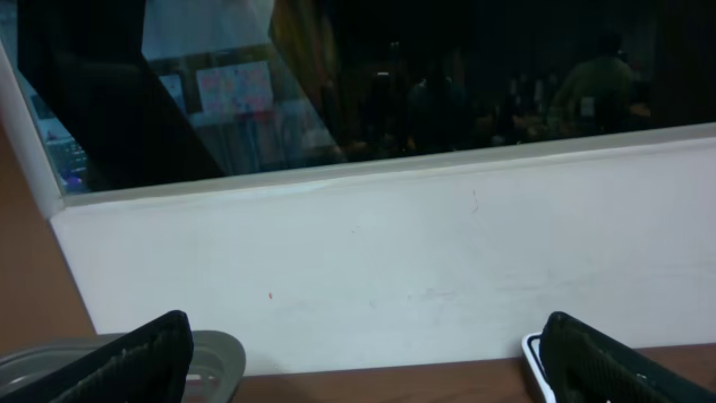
The depth of point column 359, row 119 is 0.58 metres.
Seen from the camera, point column 702, row 16 lies at a depth of 0.51 metres.
From the lens, point column 494, row 19 is about 0.53 metres away.
Measured from the camera, point column 689, row 52 is 0.53 metres away.
The actual distance between point column 494, row 19 and point column 243, row 305 is close to 0.61 metres.
The distance from the camera to point column 309, row 265 is 0.62 metres.
Point column 90, row 281 is at a depth of 0.65 metres.
